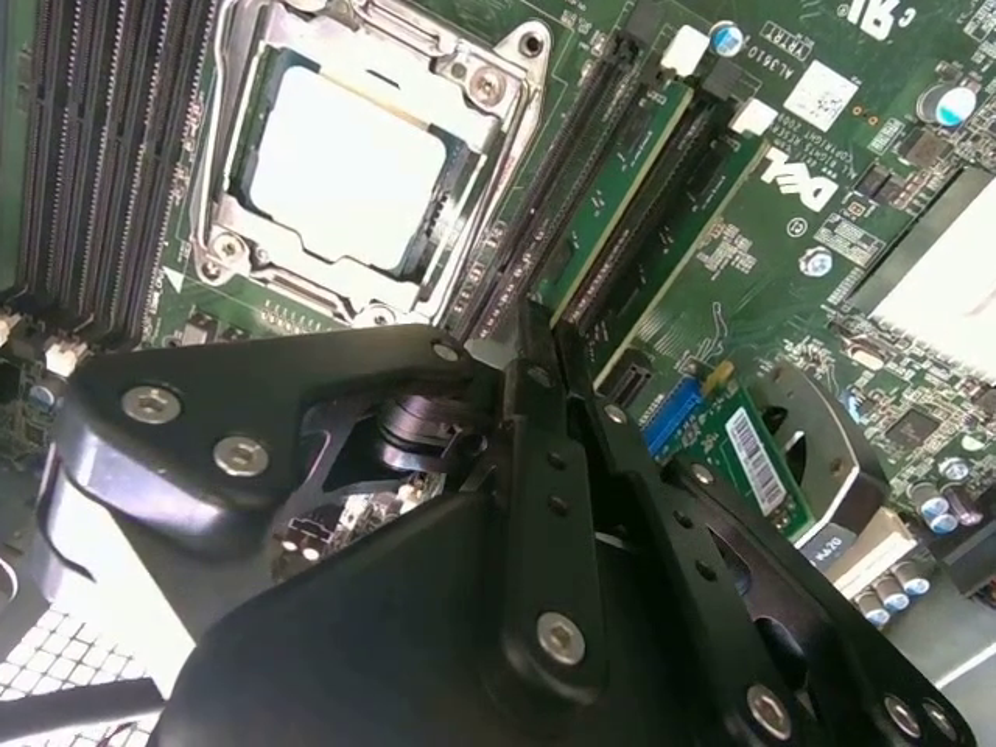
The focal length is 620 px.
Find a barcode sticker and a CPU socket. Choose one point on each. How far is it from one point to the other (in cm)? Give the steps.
Barcode sticker: at (769, 490), depth ≈ 13.2 cm
CPU socket: at (371, 131), depth ≈ 15.1 cm
Gap across the image ≈ 12.3 cm
Depth gap = 15.1 - 13.2 = 1.9 cm
Straight-line distance = sqrt(gap across the image^2 + depth gap^2) = sqrt(12.3^2 + 1.9^2) = 12.4 cm
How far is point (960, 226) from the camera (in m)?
0.148
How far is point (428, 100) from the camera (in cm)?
14.7
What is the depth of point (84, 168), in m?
0.166
